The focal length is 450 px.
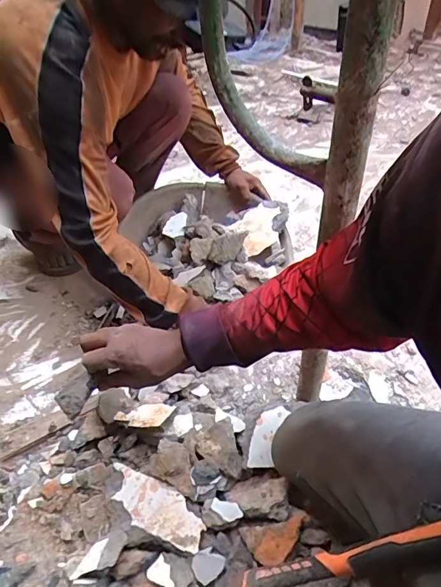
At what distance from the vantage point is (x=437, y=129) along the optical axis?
0.833 ft

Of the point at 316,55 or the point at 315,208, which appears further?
the point at 316,55

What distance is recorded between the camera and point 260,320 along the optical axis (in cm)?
51.7

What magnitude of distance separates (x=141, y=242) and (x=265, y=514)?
2.199ft

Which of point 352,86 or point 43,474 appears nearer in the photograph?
point 352,86

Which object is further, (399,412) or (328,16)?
(328,16)

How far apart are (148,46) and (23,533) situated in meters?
0.830

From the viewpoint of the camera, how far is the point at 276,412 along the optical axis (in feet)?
2.414

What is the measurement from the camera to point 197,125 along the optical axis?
1086 mm

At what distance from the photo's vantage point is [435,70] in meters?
1.974

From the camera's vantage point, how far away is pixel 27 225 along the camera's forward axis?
104.0 centimetres

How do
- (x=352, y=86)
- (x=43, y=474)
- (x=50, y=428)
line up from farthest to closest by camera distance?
(x=50, y=428), (x=43, y=474), (x=352, y=86)

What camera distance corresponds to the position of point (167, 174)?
58.64 inches

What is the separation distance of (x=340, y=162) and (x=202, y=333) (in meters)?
0.250

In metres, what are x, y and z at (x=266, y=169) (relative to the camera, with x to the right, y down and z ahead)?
(0.150, -0.403, 1.459)

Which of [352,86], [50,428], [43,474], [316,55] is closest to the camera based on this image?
[352,86]

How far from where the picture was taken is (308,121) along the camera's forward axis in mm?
1688

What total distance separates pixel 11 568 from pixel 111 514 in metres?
0.143

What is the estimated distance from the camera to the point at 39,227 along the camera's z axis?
100.2 cm

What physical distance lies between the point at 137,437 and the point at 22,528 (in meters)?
0.199

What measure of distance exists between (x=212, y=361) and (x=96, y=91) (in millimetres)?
521

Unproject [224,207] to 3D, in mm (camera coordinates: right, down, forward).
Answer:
(9, -217, 1137)

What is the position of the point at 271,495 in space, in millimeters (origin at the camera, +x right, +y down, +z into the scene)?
(77, 303, 674)
